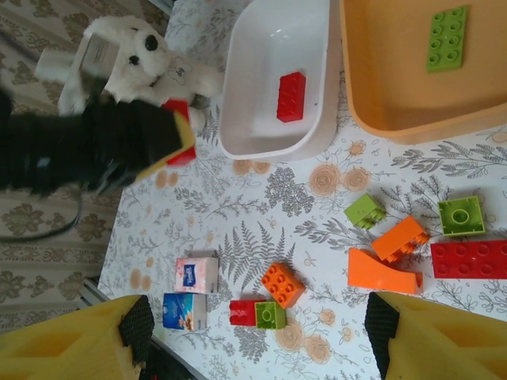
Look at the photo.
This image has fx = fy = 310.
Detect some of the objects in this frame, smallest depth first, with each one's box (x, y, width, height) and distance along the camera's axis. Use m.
- green toy brick: [438, 196, 48, 40]; 0.276 m
- orange toy brick: [372, 216, 57, 47]; 0.289 m
- orange toy brick: [348, 248, 75, 46]; 0.305 m
- green toy brick: [345, 194, 41, 36]; 0.316 m
- green toy brick: [426, 6, 42, 67]; 0.316 m
- orange plastic bin: [341, 0, 166, 144]; 0.351 m
- orange toy brick: [261, 263, 44, 46]; 0.369 m
- green toy brick: [255, 302, 32, 27]; 0.379 m
- white plush dog: [84, 16, 139, 115]; 0.452 m
- pink tissue pack: [174, 257, 45, 37]; 0.457 m
- white plastic bin: [219, 0, 122, 162]; 0.482 m

